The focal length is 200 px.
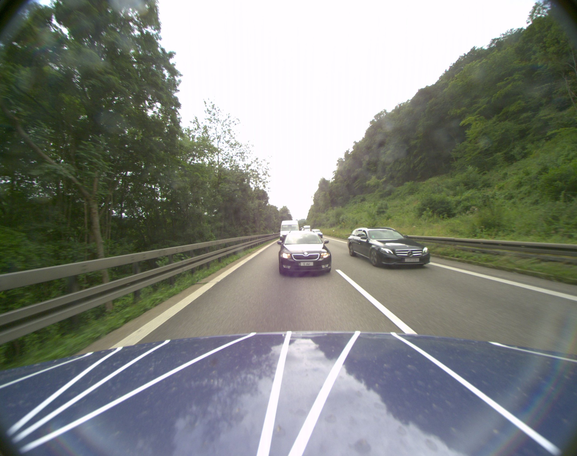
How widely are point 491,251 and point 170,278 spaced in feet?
34.2

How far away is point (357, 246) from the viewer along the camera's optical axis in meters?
9.67

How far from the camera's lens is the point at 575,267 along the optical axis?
16.7ft

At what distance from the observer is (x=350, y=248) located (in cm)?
1075

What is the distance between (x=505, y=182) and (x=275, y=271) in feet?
150

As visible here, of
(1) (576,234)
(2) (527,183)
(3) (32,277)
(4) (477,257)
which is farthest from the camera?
(2) (527,183)

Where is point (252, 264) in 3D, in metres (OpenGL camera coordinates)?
(-1.79, -1.65, -9.82)

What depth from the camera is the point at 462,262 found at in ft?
25.6

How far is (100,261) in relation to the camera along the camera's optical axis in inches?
345

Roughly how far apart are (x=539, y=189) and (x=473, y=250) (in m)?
22.5

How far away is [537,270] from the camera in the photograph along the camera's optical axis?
556cm

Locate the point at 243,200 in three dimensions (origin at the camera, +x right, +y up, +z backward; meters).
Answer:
(-6.85, 4.46, -30.36)

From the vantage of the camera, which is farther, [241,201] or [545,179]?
[241,201]

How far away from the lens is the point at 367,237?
32.6 feet

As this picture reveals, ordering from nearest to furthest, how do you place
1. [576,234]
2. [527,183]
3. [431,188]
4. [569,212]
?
[576,234]
[569,212]
[527,183]
[431,188]

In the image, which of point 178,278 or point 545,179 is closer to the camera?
point 178,278

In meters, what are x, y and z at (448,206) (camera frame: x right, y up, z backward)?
(25.23, 3.82, -32.25)

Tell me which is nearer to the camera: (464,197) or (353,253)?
(353,253)

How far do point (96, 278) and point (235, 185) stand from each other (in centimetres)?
2174

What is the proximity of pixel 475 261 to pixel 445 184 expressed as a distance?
2179 inches

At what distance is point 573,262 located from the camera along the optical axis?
5.10m

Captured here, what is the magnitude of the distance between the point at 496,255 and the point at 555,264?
5.11 feet

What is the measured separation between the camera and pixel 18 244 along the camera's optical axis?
5876 mm
